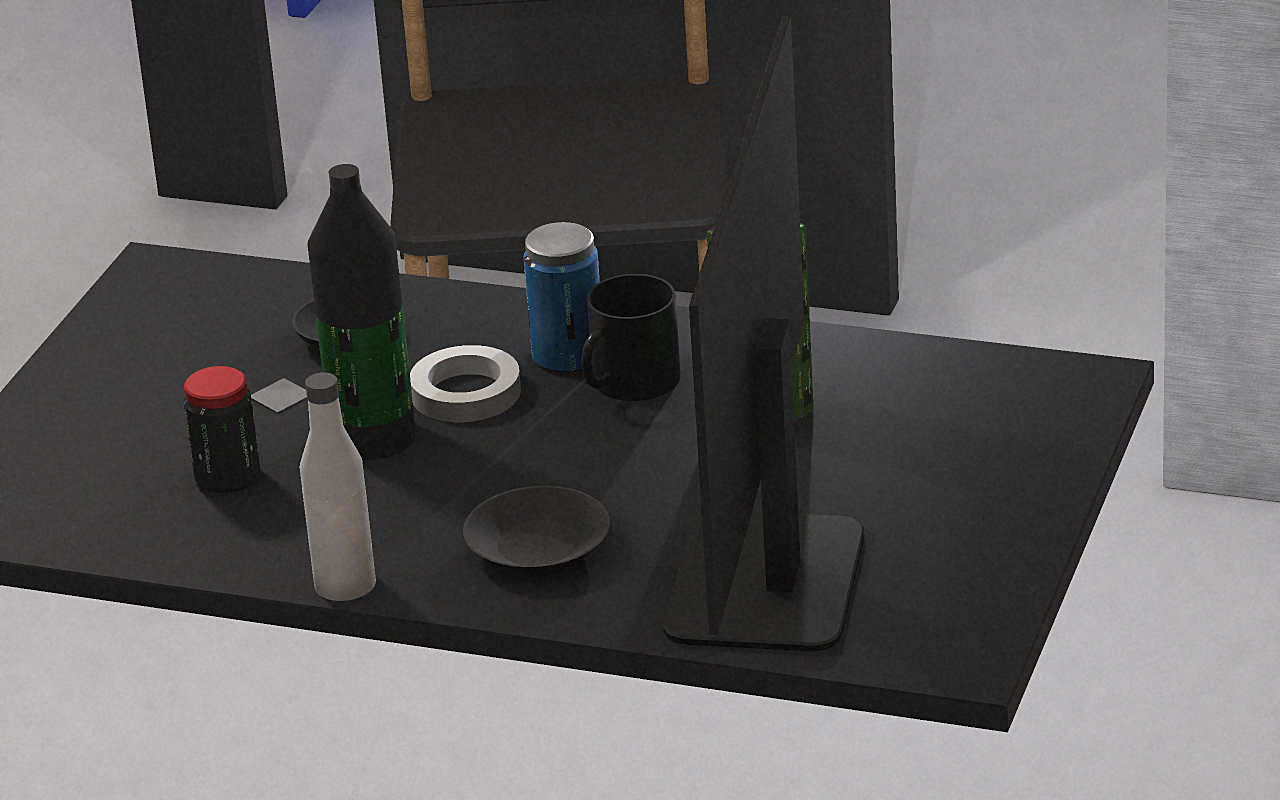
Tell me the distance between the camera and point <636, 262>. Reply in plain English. It's about 5.90 m away.
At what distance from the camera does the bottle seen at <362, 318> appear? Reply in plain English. The depth is 4.00 m.
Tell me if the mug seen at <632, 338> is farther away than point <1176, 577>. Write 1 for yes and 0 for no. 0
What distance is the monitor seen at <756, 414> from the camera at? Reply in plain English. About 3.73 m from the camera.
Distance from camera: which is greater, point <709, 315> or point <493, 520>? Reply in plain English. It's point <493, 520>.
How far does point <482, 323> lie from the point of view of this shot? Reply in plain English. About 4.31 m.
